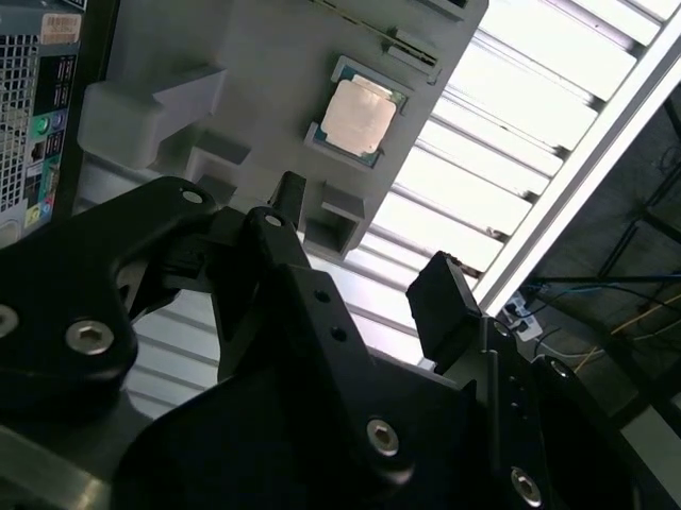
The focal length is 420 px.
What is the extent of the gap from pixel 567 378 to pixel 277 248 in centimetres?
8.2

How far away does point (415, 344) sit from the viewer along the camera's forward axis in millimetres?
406

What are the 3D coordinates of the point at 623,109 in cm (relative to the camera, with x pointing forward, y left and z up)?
(30.3, -20.7, 10.4)

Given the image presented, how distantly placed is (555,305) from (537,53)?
123.7 centimetres

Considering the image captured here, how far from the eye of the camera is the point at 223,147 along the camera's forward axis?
30.0 centimetres

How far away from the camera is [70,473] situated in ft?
0.167

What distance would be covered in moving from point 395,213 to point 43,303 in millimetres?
298

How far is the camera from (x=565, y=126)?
12.25 inches

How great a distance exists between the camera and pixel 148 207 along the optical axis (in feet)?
0.305

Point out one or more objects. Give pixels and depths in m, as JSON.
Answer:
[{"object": "cpu", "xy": [361, 116], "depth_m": 0.287}]

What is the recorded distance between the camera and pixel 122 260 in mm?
77

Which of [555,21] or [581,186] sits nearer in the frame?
[555,21]

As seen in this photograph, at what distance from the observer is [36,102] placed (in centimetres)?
25.3

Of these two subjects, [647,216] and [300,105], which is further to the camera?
[647,216]

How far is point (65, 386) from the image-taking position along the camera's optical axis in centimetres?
5.3

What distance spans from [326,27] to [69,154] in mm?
204

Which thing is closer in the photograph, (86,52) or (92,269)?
(92,269)

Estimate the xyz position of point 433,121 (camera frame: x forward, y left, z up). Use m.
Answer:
(0.309, -0.070, 0.097)
